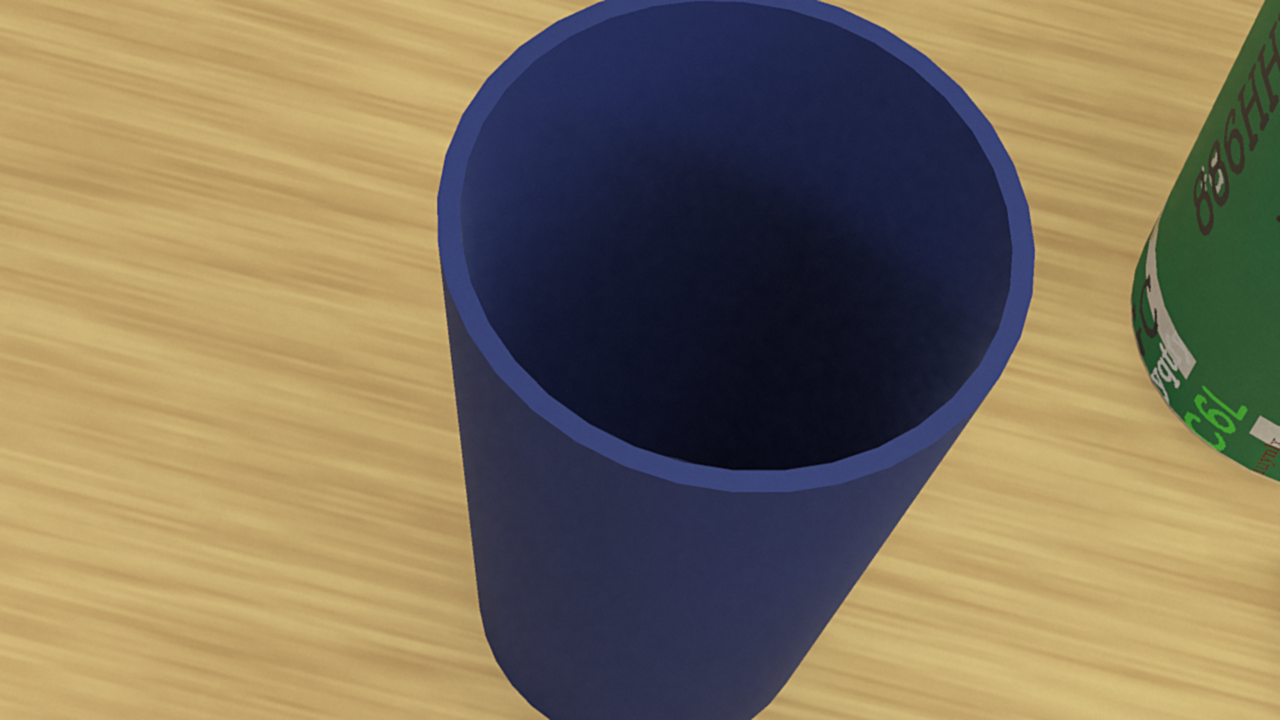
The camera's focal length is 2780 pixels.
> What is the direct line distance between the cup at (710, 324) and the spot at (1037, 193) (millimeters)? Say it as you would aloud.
Ninety-six millimetres
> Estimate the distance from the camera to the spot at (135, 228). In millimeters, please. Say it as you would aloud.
Four hundred eighty-two millimetres
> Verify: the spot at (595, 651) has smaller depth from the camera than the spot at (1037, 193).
Yes
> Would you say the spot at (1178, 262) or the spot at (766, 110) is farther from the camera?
The spot at (1178, 262)
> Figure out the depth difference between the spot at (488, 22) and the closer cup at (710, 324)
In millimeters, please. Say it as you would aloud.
Seventy-six millimetres
